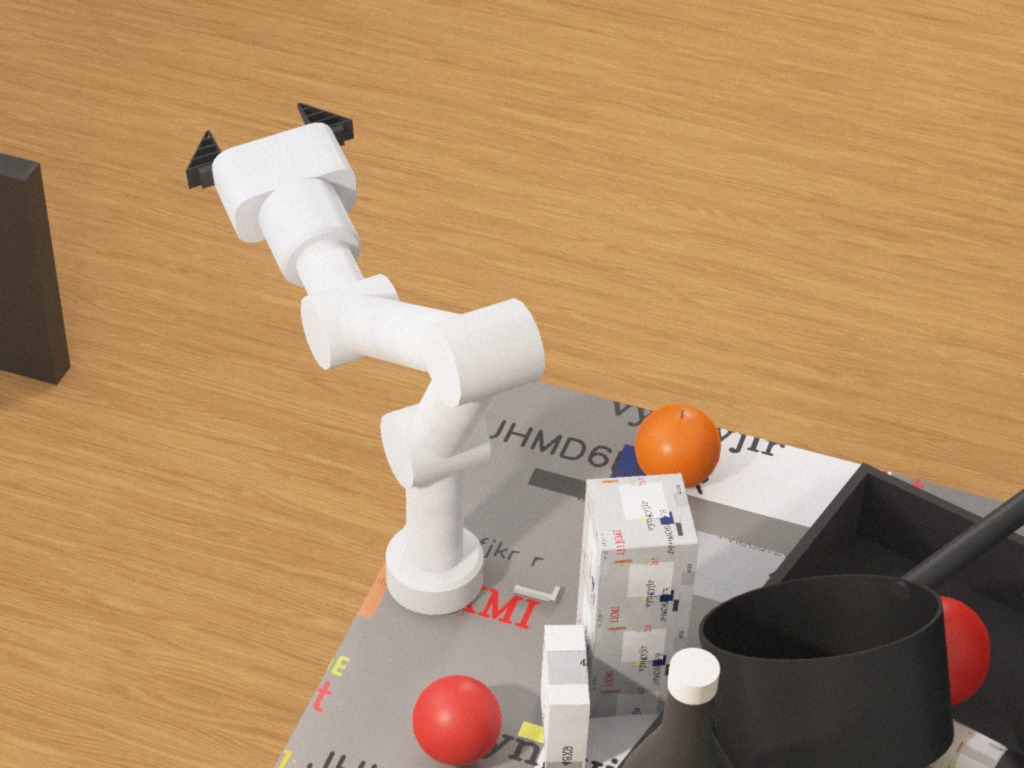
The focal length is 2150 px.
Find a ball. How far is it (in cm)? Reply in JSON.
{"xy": [457, 720], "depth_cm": 156.6}
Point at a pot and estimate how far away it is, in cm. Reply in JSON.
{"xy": [846, 692], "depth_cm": 142.2}
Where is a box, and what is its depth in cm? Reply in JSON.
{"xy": [565, 696], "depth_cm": 155.6}
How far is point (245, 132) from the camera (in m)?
3.414
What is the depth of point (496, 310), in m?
1.472
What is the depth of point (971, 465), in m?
2.906
